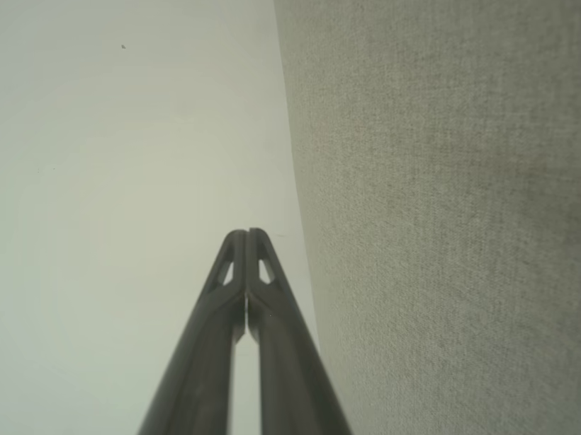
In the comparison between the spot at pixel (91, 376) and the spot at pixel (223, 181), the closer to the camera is the spot at pixel (223, 181).
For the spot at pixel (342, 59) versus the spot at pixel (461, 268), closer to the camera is the spot at pixel (461, 268).
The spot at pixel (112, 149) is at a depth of 0.544 m.
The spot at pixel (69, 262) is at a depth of 0.601 m.
